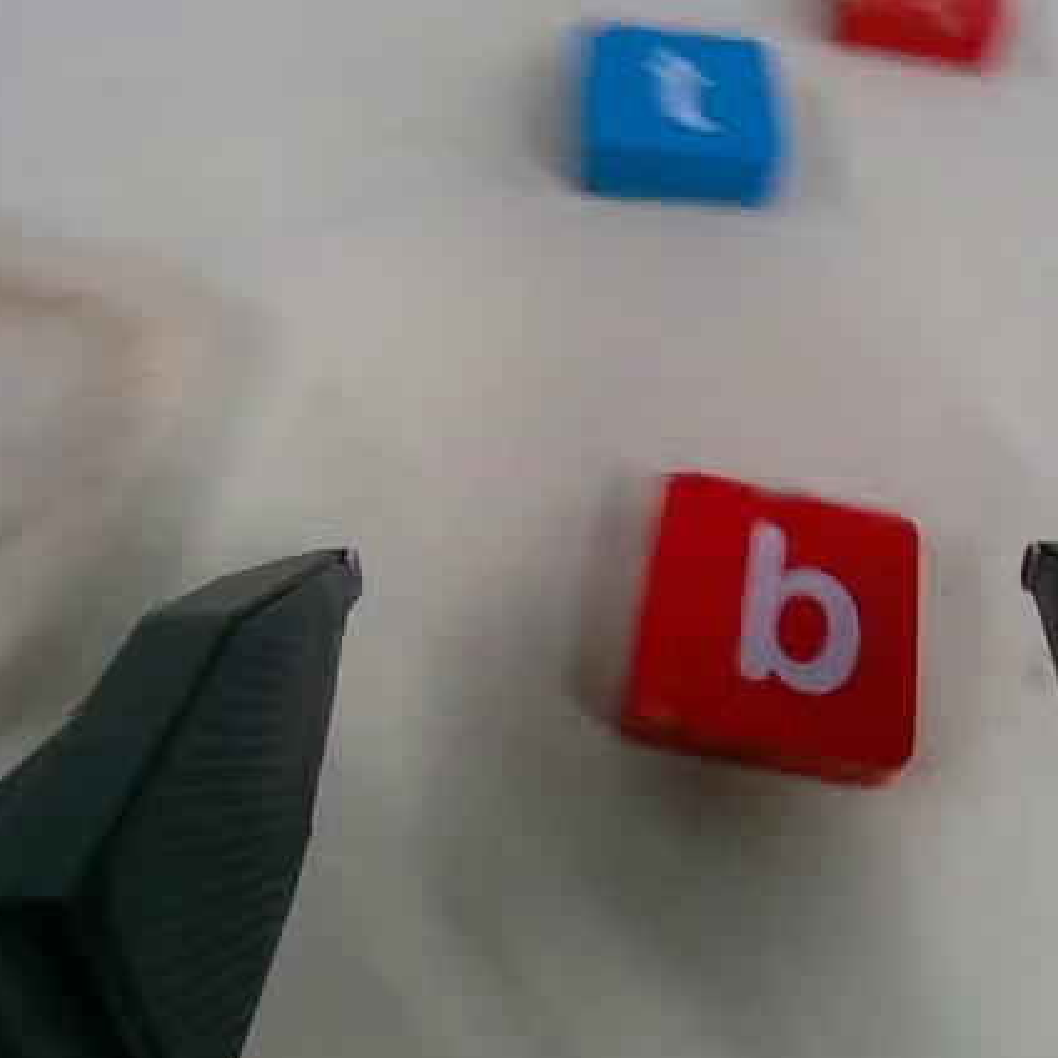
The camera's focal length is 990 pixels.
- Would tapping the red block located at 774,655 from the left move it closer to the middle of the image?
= no
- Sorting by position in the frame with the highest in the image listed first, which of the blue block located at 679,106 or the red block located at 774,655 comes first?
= the blue block
